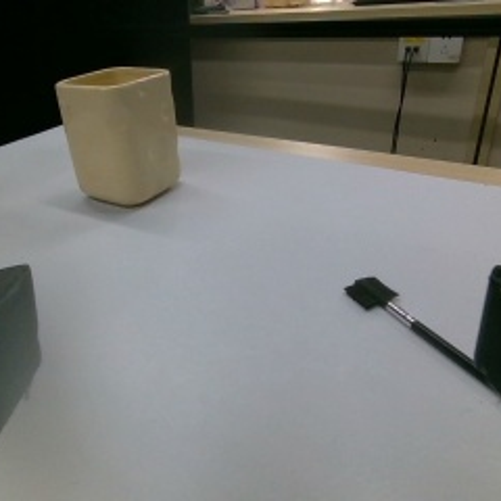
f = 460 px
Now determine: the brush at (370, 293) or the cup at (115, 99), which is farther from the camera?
The cup is the farther one.
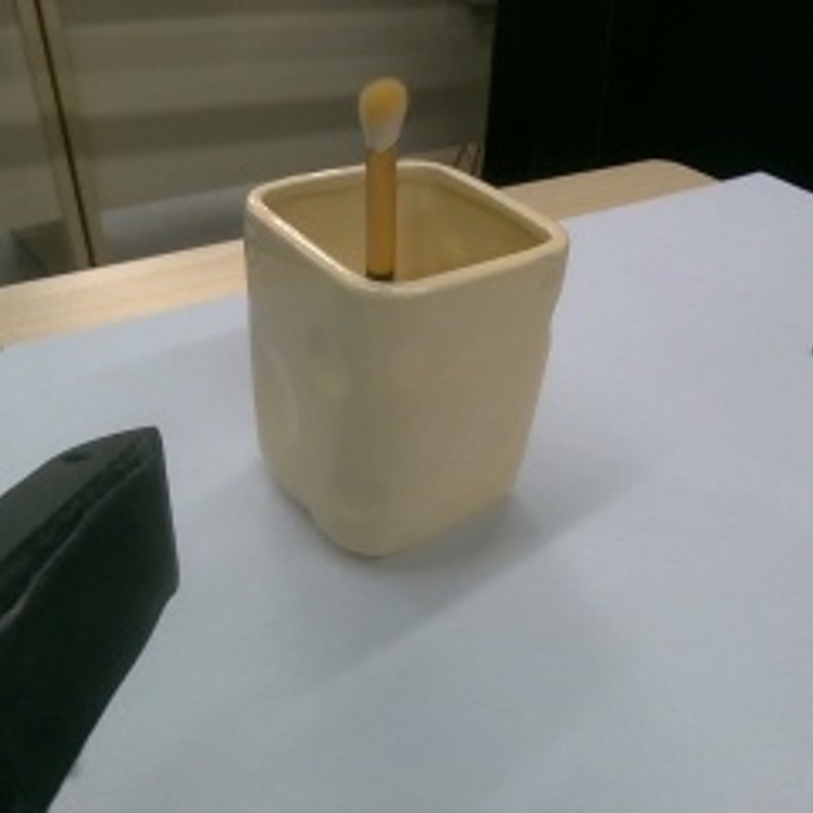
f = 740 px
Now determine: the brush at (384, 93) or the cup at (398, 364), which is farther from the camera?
The cup is the farther one.
